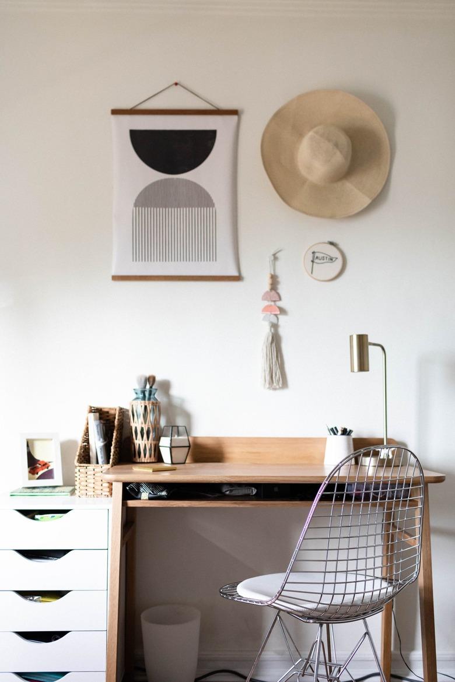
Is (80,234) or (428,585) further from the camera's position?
(80,234)

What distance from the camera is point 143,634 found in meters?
2.19

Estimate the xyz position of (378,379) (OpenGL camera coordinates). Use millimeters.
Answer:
(621, -160, -2471)

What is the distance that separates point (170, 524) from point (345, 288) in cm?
121

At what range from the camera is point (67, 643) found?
194cm

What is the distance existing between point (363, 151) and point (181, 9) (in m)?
0.97

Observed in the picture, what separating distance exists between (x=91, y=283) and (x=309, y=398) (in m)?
1.02

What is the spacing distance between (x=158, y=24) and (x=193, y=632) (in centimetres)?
243

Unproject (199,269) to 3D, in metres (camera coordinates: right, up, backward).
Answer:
(-0.12, 0.30, -2.48)

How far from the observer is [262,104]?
2.54m

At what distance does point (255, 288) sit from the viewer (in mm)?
2496

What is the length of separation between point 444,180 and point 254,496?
5.09 feet

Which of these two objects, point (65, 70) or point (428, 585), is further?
point (65, 70)

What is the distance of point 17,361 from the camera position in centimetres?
246

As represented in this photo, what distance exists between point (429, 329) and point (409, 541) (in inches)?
34.0

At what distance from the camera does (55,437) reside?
2.37 m

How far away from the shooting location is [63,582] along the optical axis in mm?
1968

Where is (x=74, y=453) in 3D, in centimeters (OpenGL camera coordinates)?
(-62, -46, -243)

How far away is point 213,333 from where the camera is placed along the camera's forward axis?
2484mm

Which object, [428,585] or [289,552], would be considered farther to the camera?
[289,552]

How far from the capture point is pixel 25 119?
8.27ft
